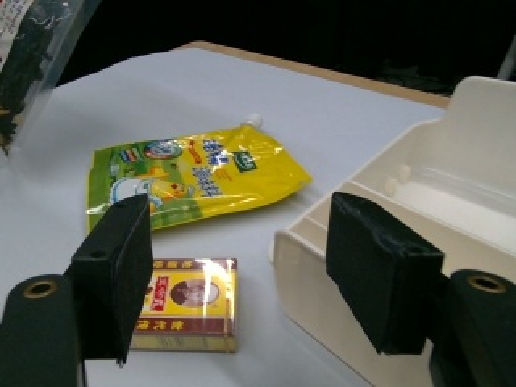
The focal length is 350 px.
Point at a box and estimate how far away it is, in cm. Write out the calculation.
Position in the image: (189, 316)
Opposite edges: (183, 258), (183, 349)
Span in pixels = 349 - 258 = 91 px
Physical span: about 6.1 cm
Distance = focal length * physical span / span in pixels = 350 * 6.1 / 91 = 23.5 cm
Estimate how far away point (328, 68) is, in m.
1.657
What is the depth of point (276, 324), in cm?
23.4
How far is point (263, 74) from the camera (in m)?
0.553
